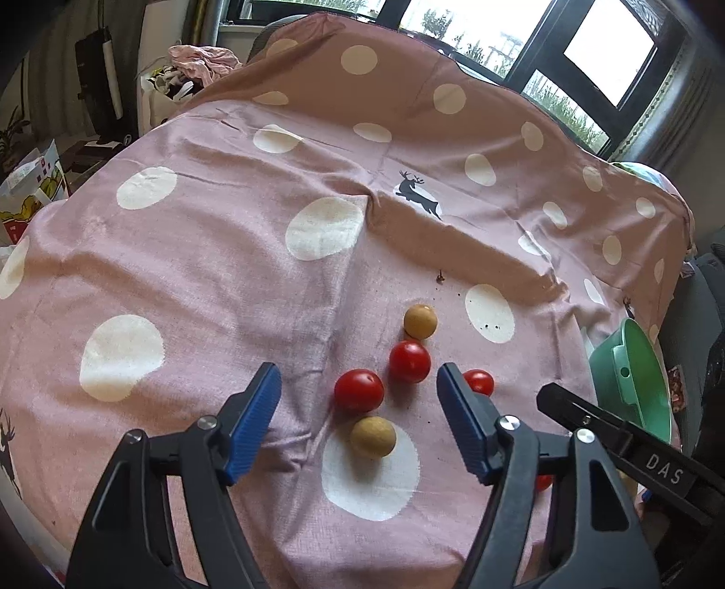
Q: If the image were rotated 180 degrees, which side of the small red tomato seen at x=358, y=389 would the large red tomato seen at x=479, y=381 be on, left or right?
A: Left.
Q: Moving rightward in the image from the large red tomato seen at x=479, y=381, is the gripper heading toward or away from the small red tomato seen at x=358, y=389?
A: Away from.
